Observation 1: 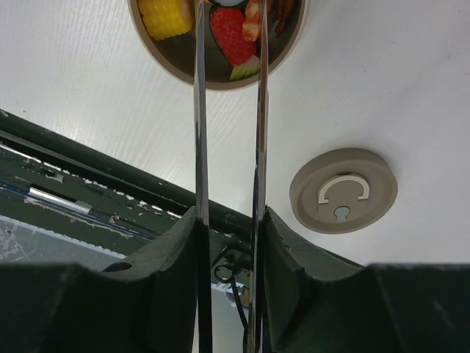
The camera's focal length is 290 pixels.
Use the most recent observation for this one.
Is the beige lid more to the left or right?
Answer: right
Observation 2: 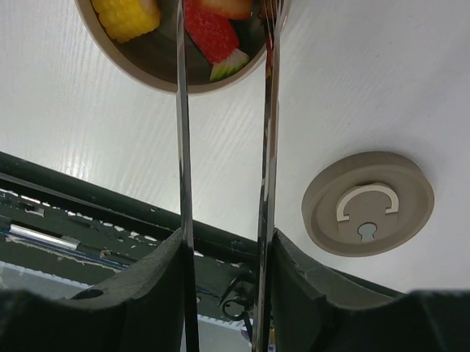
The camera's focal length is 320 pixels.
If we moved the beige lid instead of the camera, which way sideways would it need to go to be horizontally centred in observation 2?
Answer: left
